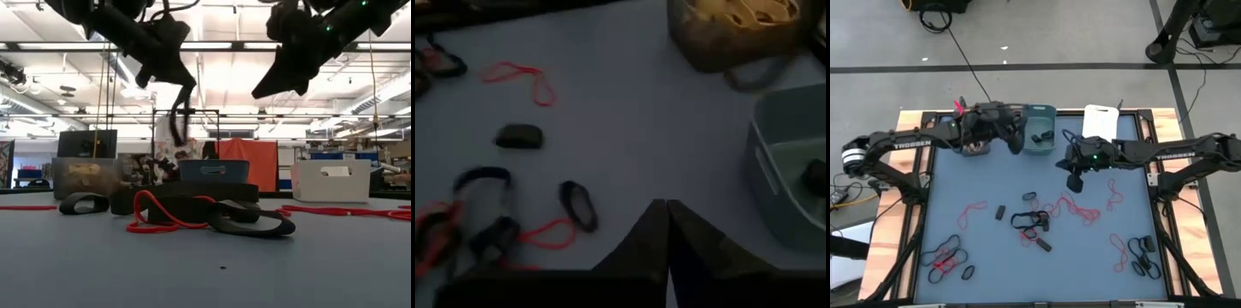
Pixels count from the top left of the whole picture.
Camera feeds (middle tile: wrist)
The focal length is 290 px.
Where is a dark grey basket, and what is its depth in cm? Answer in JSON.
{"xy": [736, 32], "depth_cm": 37.7}
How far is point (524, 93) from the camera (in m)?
0.395
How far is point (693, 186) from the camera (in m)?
0.306
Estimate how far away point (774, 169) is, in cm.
22.3
